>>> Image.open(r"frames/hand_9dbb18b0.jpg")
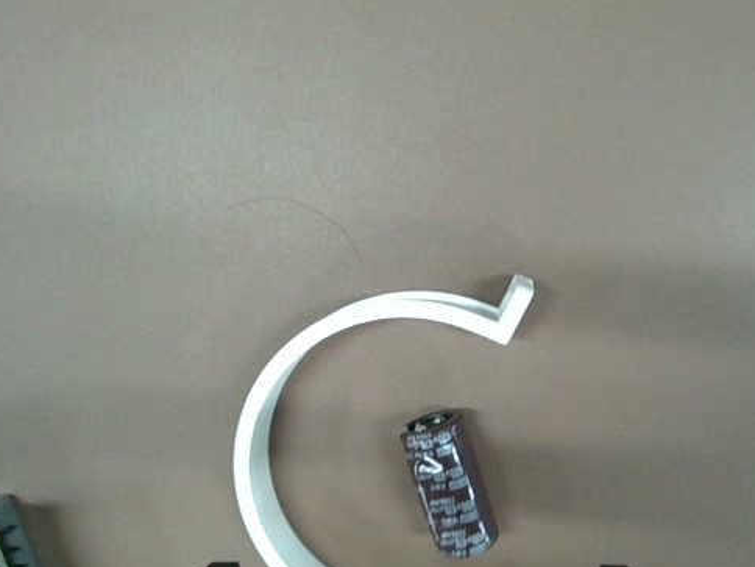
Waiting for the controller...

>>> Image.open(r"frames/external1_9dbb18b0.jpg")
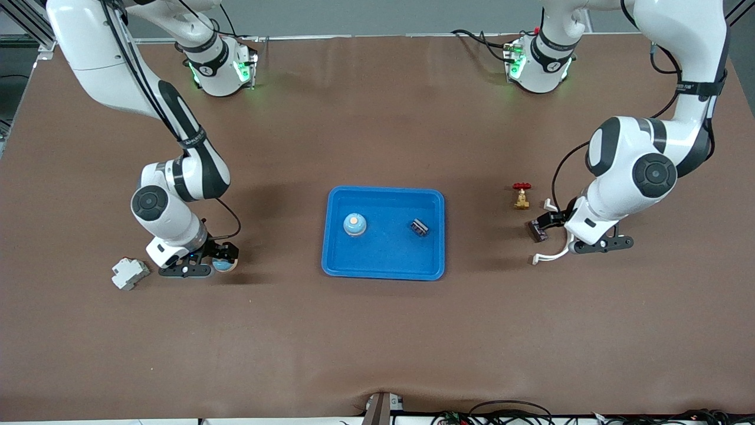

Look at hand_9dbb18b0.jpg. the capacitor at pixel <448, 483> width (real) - 1.1 inches
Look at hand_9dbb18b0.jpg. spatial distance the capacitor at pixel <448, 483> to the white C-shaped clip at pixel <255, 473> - 3.5 inches
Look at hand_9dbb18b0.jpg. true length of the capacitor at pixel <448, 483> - 2.6 inches
